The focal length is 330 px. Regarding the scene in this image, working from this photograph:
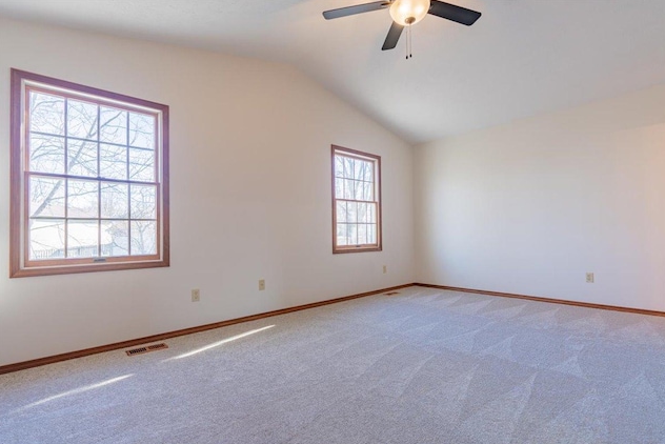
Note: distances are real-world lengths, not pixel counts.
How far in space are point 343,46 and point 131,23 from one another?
6.58ft

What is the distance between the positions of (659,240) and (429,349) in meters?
3.13

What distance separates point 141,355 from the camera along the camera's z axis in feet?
8.82

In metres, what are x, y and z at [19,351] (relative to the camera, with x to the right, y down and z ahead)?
(-2.31, 0.96, 2.45)

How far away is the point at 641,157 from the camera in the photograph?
3.83m

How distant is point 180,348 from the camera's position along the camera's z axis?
9.28 feet

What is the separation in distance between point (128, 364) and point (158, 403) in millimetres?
780

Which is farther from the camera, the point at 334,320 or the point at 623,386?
the point at 334,320

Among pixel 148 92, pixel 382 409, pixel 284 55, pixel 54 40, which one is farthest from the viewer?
pixel 284 55

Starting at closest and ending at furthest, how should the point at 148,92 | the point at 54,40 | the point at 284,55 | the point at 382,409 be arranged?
the point at 382,409 → the point at 54,40 → the point at 148,92 → the point at 284,55

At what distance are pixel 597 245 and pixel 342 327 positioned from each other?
131 inches

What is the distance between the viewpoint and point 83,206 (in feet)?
9.21

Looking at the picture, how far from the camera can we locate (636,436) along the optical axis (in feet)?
5.18

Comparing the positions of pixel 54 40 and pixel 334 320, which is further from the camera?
pixel 334 320

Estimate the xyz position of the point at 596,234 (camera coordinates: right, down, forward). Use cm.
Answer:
(325, 15, 410)

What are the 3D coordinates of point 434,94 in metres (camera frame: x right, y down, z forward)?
(1.32, -1.66, 4.33)

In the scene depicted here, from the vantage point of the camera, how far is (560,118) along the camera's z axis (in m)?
4.38

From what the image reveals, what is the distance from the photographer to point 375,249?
5247mm

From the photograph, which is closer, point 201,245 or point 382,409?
point 382,409

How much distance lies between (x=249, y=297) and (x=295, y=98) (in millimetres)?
2534

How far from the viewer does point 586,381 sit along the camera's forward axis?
2137 millimetres

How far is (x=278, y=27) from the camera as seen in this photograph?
3204 mm

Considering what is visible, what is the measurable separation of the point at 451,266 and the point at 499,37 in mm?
3400
